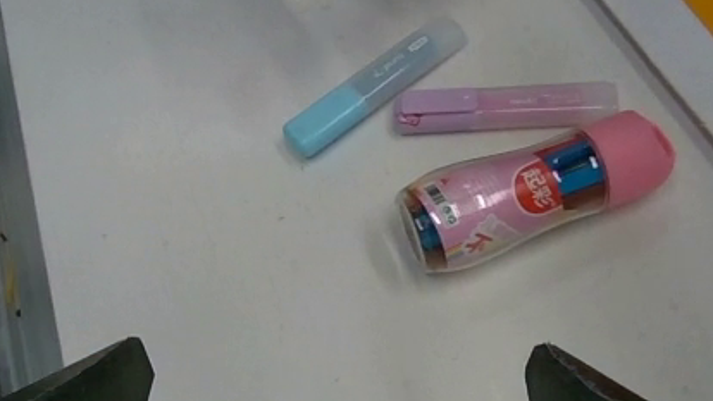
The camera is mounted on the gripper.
[request] The distance from the gripper fingertips to the purple highlighter at (558,104) is what?
A: 25.5 centimeters
B: 13.2 centimeters
[reply] A: 25.5 centimeters
[request] The distance from the gripper fingertips to the blue highlighter at (424,50) is what?
A: 214.0 centimeters
B: 27.8 centimeters
C: 108.4 centimeters
D: 54.9 centimeters
[reply] B: 27.8 centimeters
